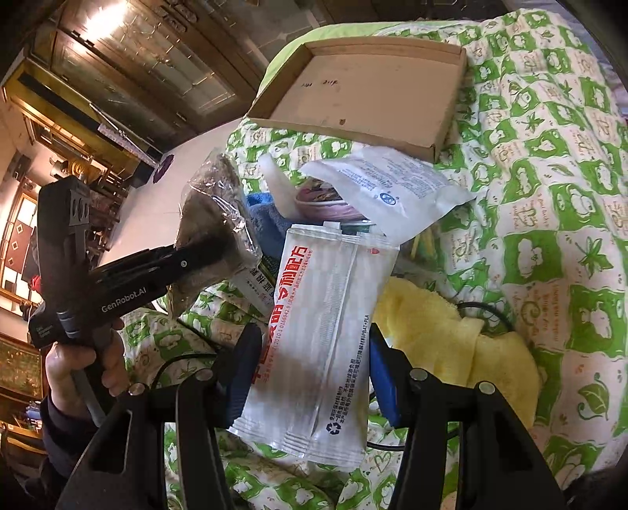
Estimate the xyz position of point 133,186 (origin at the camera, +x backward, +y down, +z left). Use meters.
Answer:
(-2.159, -0.932, 2.106)

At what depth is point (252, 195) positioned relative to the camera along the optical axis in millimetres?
297

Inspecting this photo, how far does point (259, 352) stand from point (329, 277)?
4.7 centimetres

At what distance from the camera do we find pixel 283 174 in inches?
8.37

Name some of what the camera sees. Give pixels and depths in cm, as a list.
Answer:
- white pouch [326, 337]: 10.0 cm

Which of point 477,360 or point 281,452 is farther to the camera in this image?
point 281,452

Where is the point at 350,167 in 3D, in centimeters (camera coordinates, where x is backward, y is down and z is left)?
(-18.1, -7.8, -3.1)

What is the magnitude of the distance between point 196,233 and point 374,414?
0.22 m

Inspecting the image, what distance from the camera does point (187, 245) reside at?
17.0cm

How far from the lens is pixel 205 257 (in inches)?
6.79

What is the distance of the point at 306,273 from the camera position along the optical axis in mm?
115

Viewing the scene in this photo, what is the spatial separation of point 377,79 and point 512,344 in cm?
35.6

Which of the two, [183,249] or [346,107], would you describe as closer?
[183,249]

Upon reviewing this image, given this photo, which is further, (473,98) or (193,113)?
(193,113)

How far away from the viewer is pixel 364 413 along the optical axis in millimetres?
86

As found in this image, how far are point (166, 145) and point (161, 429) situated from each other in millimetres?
2661

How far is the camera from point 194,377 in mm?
67

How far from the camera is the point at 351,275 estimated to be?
11.3 centimetres
